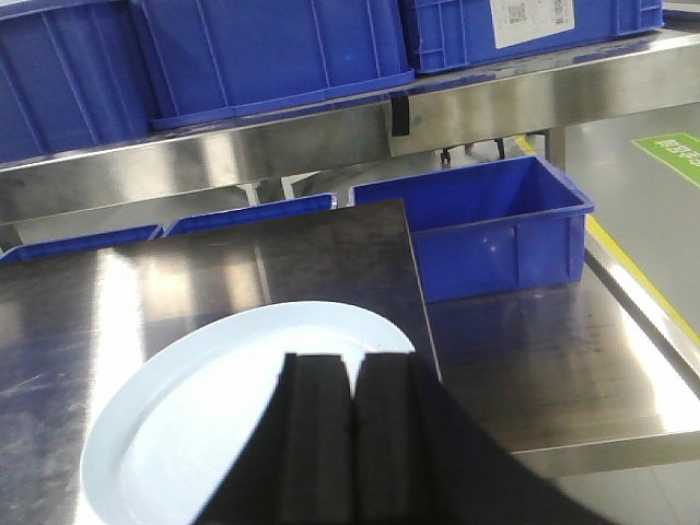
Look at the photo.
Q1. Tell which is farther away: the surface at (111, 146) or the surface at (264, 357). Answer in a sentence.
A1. I think the surface at (111, 146).

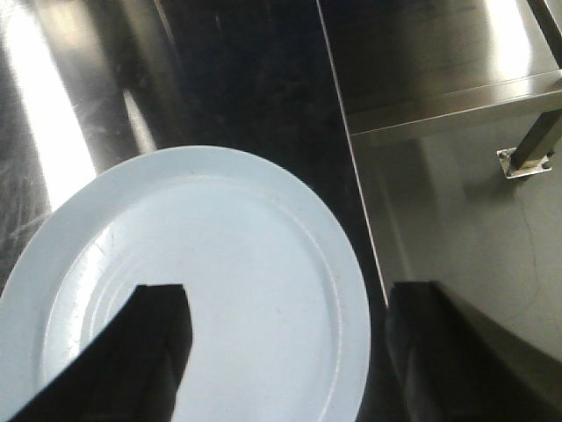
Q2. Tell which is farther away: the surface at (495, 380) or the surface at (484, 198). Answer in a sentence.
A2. I think the surface at (484, 198).

